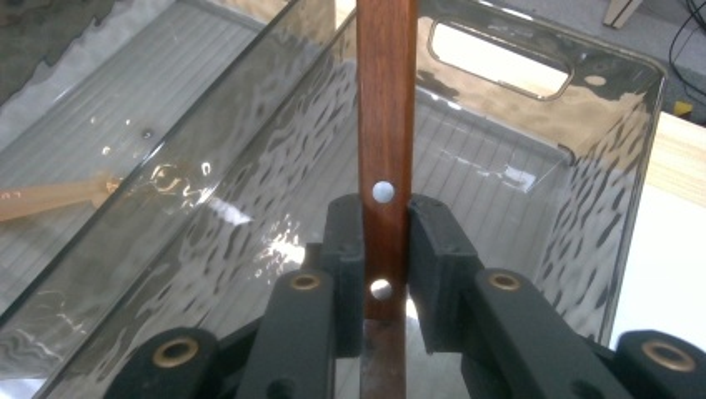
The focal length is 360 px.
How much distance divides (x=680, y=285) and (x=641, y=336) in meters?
0.22

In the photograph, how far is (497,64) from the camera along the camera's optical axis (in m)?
0.22

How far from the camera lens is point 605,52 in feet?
0.60

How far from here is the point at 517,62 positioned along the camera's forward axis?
21.3cm

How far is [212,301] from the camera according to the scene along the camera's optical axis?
0.19 m

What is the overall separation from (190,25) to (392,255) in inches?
11.29

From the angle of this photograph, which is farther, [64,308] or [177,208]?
[177,208]

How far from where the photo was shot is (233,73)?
17.3cm

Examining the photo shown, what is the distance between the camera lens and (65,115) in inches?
9.73

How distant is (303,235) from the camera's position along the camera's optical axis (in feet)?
0.70

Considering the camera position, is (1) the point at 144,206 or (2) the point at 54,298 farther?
(1) the point at 144,206

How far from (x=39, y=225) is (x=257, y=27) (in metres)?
0.20

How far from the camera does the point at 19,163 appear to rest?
0.23 meters

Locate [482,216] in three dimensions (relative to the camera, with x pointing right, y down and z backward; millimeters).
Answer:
(81, 11, -226)

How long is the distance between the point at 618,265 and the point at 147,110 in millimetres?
282

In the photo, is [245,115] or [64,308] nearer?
[64,308]

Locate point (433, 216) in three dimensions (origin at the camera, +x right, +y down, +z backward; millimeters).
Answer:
(19, 4, -86)
